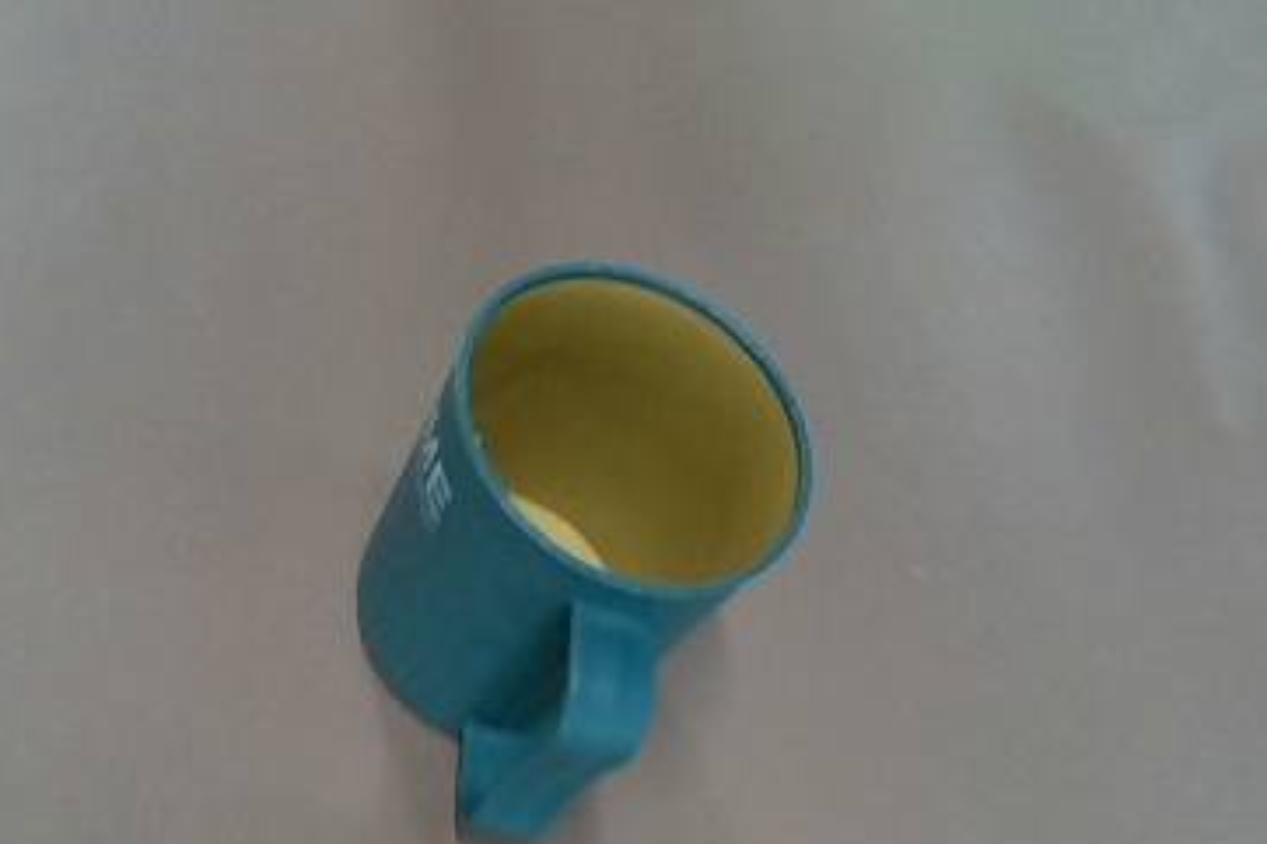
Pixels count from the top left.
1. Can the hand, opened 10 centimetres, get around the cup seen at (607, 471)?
Yes.
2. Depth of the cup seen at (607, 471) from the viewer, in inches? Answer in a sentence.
The cup seen at (607, 471) is at a depth of 13 inches.
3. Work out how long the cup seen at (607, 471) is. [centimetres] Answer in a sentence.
The length of the cup seen at (607, 471) is about 12 centimetres.
